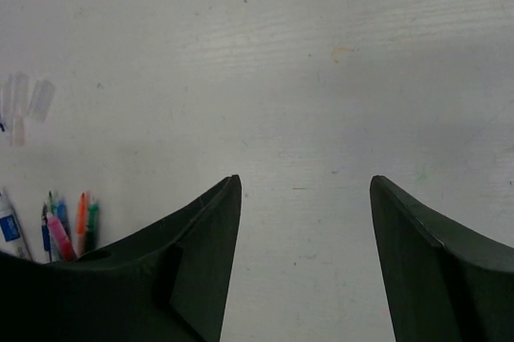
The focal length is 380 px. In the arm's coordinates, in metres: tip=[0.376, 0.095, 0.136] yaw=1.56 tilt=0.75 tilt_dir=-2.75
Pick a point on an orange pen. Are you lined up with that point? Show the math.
Orange pen: at (83, 205)
Going straight down, the gripper lands at: (368, 112)
Offset right in the image ≈ -0.283 m
Offset up in the image ≈ -0.112 m
Image right, in the arm's axes = (cos(yaw), sin(yaw)) = (cos(1.56), sin(1.56)) = (0.011, 1.000)
Image up, in the arm's axes = (-sin(yaw), cos(yaw)) = (-1.000, 0.011)
Move = offset right × image right + offset up × image up = -0.283 × (0.011, 1.000) + (-0.112) × (-1.000, 0.011) = (0.109, -0.284) m
Goal = tip + move = (0.376, 0.095) + (0.109, -0.284) = (0.485, -0.189) m
Length of the move = √(0.109² + (-0.284)²) = 0.304 m
Lined up (within 0.02 m)? 0.304 ≥ 0.02, so no
